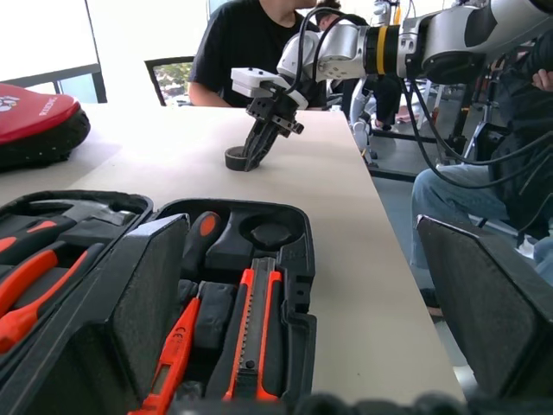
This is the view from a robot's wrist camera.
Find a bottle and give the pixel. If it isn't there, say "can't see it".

can't see it

Is the separation between point [60, 303] and the camera under 10 cm?

no

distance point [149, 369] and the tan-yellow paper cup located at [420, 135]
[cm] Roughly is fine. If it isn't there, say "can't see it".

can't see it

Compared to point [203, 241], how much farther from the lens is the roll located at [237, 159] in cm? Roughly is fine. If it isn't there, say "can't see it".

roughly 19 cm

Give a pixel on a seated person, and its distance along the optical axis in cm. If it isn't there, say "can't see it".

[251, 43], 95 cm

